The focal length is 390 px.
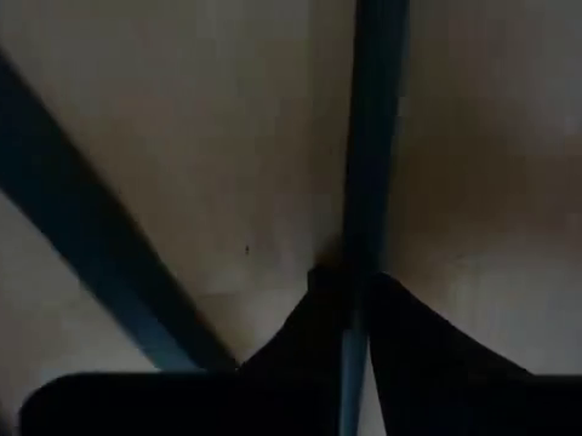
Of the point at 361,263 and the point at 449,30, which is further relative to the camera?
the point at 361,263

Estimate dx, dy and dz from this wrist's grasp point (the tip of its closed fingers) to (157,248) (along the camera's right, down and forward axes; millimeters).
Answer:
(-54, -12, 4)

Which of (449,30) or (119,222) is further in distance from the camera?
(119,222)

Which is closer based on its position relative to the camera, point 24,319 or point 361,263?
point 361,263

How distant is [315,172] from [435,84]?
31mm

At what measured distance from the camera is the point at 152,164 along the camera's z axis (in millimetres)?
99

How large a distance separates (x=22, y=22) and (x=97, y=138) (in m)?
0.028

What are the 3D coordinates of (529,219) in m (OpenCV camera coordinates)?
(0.050, 0.000, 0.079)

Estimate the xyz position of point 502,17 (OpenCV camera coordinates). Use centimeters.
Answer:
(3.6, -3.4, 6.4)

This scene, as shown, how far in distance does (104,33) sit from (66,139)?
0.030m

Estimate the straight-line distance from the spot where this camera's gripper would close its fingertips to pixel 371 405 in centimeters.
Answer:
4.1

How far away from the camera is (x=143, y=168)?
3.97 inches

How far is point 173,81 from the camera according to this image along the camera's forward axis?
0.286 feet

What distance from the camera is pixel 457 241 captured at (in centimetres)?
8.6

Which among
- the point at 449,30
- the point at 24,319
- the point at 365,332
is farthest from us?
the point at 24,319

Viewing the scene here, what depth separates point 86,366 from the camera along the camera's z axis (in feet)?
0.484

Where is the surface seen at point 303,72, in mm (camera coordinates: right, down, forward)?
(3, -29, 78)

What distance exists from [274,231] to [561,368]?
8.1 cm

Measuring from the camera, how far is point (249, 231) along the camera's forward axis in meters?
0.101

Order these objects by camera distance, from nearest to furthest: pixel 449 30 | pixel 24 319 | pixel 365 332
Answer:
pixel 449 30
pixel 365 332
pixel 24 319

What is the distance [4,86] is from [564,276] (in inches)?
5.45

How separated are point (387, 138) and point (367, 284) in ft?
0.116

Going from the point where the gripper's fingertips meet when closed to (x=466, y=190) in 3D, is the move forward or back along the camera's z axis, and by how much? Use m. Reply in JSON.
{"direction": "back", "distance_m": 0.028}

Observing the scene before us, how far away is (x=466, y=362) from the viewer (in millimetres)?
58

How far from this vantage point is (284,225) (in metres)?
0.097

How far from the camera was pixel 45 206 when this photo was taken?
0.114m

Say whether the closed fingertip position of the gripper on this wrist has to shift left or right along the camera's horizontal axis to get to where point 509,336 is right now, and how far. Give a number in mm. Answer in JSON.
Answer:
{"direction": "right", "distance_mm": 38}
